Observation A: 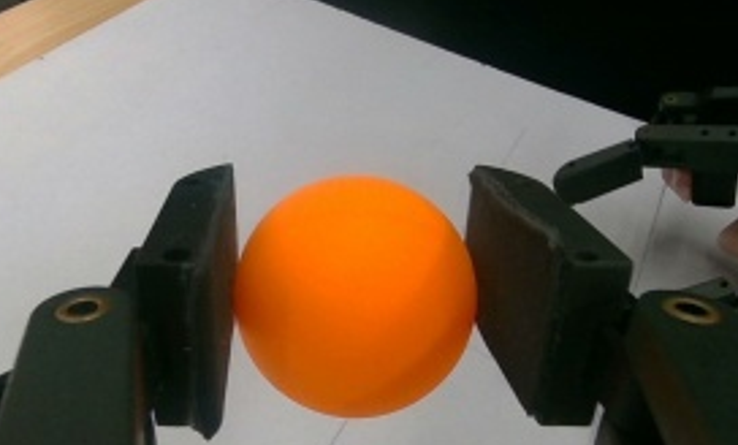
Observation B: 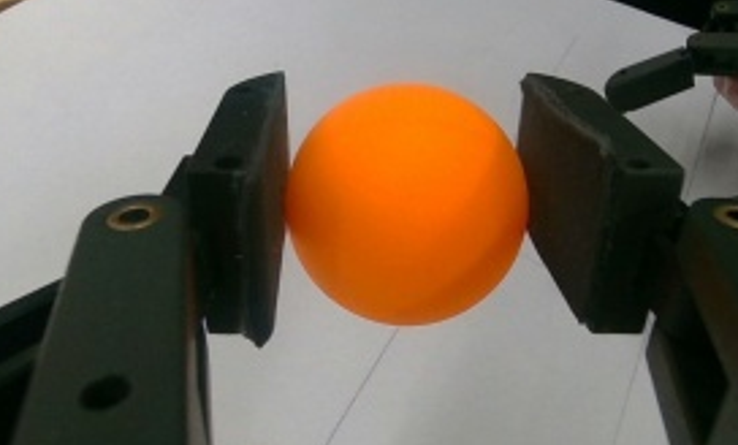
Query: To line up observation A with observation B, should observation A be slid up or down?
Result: up
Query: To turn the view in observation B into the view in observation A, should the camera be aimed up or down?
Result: up
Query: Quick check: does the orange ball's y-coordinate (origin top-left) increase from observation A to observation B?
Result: no
